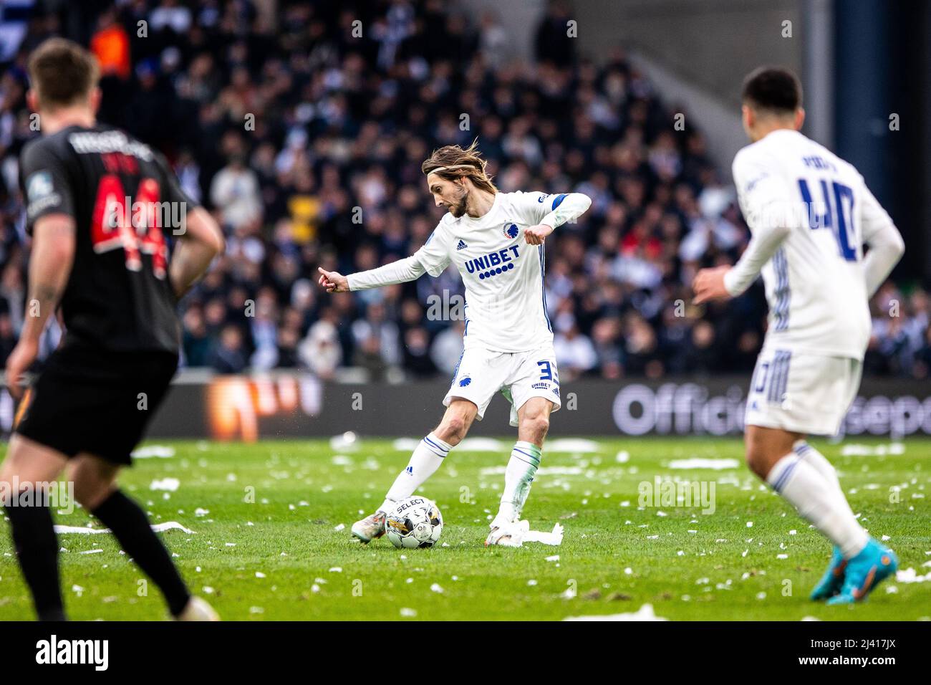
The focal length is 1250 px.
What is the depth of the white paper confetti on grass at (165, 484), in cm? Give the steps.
Edge pixels: (150, 483), (179, 486)
Real span ≈ 30.9 cm
Apparent span = √((179 - 150)² + (486 - 483)²) = 29 px
Depth = focal length × real span / apparent span = 1250 × 30.9 / 29 = 1331.9 cm
